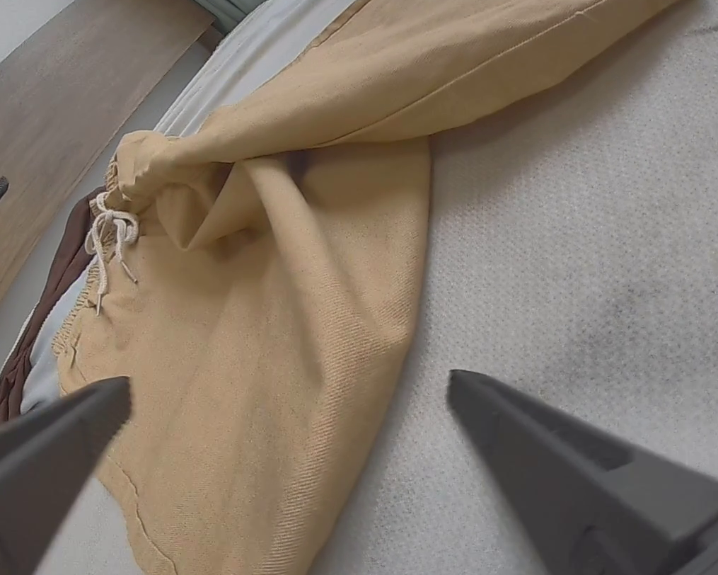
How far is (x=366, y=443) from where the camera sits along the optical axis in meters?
0.096

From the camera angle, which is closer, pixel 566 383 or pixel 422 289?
pixel 566 383

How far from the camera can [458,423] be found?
9.3 cm

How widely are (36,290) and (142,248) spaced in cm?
70.3

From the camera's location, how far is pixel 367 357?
0.095 meters

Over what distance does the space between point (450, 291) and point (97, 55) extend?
3.899 ft

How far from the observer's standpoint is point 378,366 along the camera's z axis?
9.6 cm

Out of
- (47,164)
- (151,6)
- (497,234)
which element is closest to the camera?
(497,234)

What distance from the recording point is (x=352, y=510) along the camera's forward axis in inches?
3.84

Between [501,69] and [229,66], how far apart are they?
65.7 cm

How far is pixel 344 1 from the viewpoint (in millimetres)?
321

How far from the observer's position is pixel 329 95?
0.367 feet

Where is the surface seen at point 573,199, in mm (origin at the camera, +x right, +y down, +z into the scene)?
(60, -21, 95)

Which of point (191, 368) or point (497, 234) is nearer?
point (497, 234)

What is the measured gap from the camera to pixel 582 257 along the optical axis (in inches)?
3.49

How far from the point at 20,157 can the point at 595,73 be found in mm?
1060

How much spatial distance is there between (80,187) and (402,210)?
3.201ft

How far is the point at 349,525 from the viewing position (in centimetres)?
9.6

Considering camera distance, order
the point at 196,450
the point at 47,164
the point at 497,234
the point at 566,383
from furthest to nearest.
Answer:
the point at 47,164 > the point at 196,450 > the point at 497,234 > the point at 566,383

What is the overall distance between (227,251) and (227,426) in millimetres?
101

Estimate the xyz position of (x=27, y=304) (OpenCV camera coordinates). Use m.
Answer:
(-0.767, 0.086, 0.660)

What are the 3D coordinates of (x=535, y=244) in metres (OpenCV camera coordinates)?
(0.049, -0.010, 0.098)
